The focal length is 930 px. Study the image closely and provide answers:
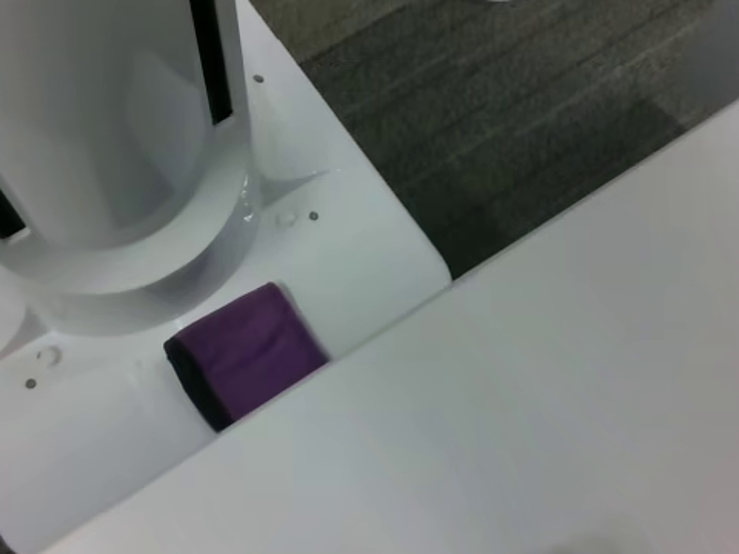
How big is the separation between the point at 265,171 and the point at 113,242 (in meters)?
0.186

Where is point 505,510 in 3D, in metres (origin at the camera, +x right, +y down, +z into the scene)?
(0.029, 0.050, 0.201)

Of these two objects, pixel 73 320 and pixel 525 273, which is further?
pixel 73 320

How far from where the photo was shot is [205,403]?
0.694 m

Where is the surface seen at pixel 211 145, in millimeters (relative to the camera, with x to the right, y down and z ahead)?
(-107, -90, 634)

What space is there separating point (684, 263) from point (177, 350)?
0.531m

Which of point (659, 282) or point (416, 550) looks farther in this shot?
point (659, 282)

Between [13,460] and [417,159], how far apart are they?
594mm

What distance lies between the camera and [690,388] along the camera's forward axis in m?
0.212

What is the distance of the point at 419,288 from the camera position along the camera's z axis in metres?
0.761

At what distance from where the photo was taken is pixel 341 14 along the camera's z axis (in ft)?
3.850

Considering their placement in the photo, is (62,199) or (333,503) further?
(62,199)

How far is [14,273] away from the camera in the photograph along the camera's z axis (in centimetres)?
60.5

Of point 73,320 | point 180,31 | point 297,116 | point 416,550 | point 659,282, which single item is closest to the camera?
point 416,550

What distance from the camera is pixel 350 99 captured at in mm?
1130

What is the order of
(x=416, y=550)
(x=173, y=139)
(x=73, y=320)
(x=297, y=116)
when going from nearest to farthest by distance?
(x=416, y=550)
(x=173, y=139)
(x=73, y=320)
(x=297, y=116)

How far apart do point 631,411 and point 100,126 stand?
0.378 metres

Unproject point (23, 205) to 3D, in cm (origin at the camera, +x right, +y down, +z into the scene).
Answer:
(-20.2, -4.2, 54.7)

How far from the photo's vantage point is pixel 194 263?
0.680 meters

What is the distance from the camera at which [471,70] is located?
1154mm

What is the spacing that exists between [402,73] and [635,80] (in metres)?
0.286

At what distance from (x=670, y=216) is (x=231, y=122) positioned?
444 millimetres

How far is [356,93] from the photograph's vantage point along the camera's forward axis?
44.60 inches
